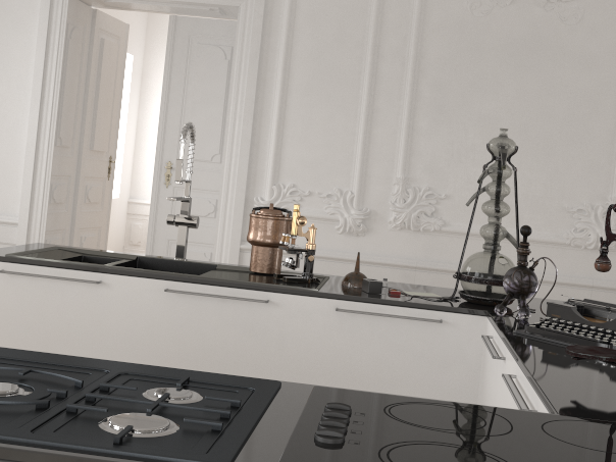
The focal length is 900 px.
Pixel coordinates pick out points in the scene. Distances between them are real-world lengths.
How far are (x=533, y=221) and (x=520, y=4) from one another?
4.77ft

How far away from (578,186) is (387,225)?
4.26 ft

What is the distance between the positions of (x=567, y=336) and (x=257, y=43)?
13.2 ft

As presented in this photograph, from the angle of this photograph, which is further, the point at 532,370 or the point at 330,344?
the point at 330,344

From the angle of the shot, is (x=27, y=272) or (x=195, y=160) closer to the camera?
(x=27, y=272)

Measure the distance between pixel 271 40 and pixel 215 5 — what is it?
0.49 meters

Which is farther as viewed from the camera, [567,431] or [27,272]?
[27,272]

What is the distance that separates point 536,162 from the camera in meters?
5.96

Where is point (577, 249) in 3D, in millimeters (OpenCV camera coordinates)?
(1789, 121, 5946)

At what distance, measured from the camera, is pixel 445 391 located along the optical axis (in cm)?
316

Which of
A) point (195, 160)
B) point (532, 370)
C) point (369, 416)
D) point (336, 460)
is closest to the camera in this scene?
point (336, 460)

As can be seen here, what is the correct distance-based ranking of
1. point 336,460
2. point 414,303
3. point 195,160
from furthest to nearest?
1. point 195,160
2. point 414,303
3. point 336,460

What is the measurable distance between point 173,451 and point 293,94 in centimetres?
502

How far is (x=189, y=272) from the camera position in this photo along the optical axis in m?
3.76

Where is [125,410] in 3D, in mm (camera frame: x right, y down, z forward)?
(-283, 279, 1429)

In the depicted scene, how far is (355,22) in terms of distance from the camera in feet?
19.8

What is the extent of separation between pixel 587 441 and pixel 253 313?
1.85 m

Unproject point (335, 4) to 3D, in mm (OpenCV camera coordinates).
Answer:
(184, -1538, 6055)

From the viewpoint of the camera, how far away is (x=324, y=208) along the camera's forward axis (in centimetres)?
611

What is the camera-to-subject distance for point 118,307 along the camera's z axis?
129 inches

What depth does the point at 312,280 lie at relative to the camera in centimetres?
346

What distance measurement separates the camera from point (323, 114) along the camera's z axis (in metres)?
6.10

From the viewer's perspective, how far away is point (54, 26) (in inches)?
246
